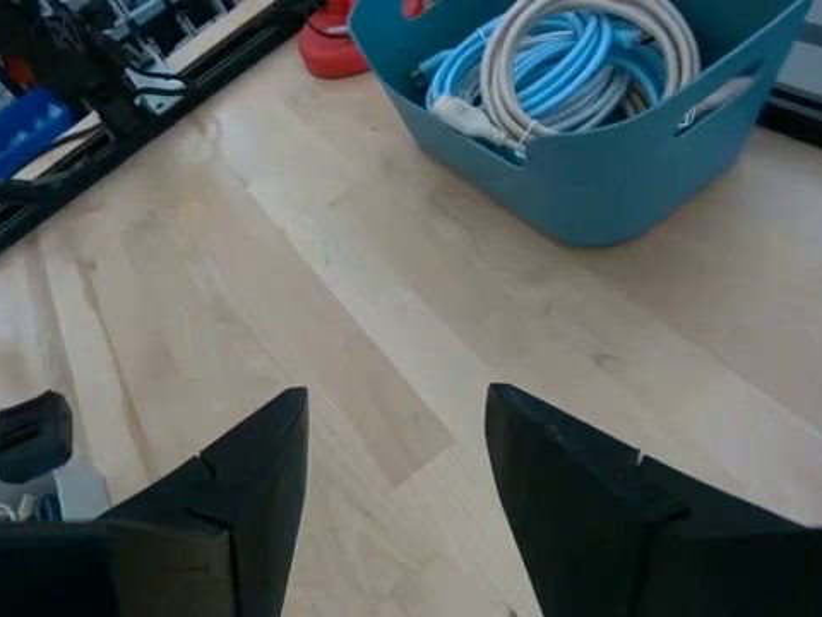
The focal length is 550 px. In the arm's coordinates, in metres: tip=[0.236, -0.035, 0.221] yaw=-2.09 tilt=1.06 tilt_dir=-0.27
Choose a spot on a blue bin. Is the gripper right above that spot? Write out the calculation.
Blue bin: at (596, 103)
Where the gripper would land: (547, 600)
Gap right in the image ≈ 0.102 m
Gap up in the image ≈ 0.295 m
Image right, in the arm's axes = (cos(yaw), sin(yaw)) = (cos(-2.09), sin(-2.09)) = (-0.496, -0.868)
Image up, in the arm's axes = (-sin(yaw), cos(yaw)) = (0.868, -0.496)
Move = gap right · image right + gap up · image up = 0.102 · (-0.496, -0.868) + 0.295 · (0.868, -0.496) = (0.205, -0.235) m
New position = tip + move = (0.236, -0.035) + (0.205, -0.235) = (0.441, -0.270) m
Length of the move = √(0.205² + (-0.235)²) = 0.312 m
Lined up (within 0.02 m)? 0.312 ≥ 0.02, so no
